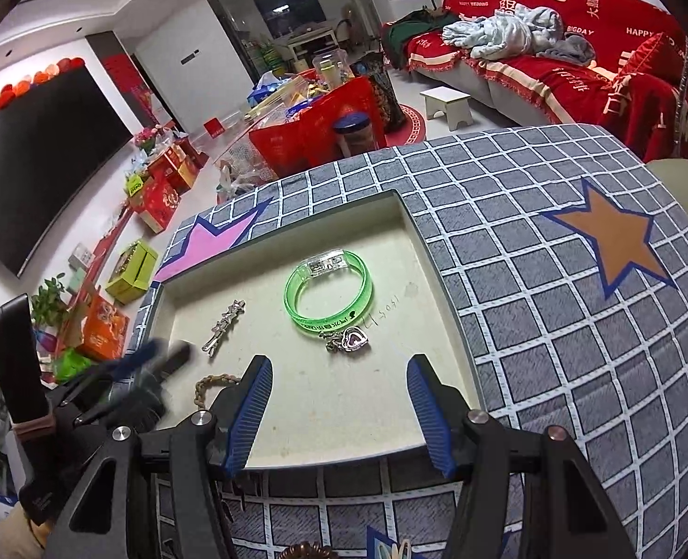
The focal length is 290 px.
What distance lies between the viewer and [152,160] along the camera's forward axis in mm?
1959

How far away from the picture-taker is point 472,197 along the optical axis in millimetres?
268

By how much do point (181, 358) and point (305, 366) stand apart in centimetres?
9.3

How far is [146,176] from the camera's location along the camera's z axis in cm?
201.1

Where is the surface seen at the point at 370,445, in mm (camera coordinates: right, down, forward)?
(18, 106, 163)

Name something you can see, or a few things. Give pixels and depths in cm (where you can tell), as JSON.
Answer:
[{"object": "silver star hair clip", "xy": [223, 327], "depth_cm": 26.0}, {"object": "green bangle", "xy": [330, 293]}, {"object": "heart pendant", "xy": [352, 338], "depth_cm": 21.0}, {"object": "braided brown band", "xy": [207, 384]}, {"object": "cream tray", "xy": [309, 419], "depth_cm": 18.5}]

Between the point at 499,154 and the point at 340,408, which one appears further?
the point at 499,154

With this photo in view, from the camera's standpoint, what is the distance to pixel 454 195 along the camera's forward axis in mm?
277

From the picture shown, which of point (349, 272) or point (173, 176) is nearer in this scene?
point (349, 272)

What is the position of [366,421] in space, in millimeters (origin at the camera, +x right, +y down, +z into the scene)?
(15, 93, 174)

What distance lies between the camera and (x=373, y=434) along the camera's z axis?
0.548ft

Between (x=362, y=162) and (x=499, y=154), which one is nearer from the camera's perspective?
(x=499, y=154)

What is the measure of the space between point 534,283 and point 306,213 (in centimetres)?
26.3

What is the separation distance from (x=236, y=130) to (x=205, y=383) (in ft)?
2.66

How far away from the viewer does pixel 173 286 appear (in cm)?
30.4

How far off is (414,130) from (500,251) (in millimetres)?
731

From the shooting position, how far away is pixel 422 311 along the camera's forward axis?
210 mm

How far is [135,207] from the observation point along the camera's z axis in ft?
5.53
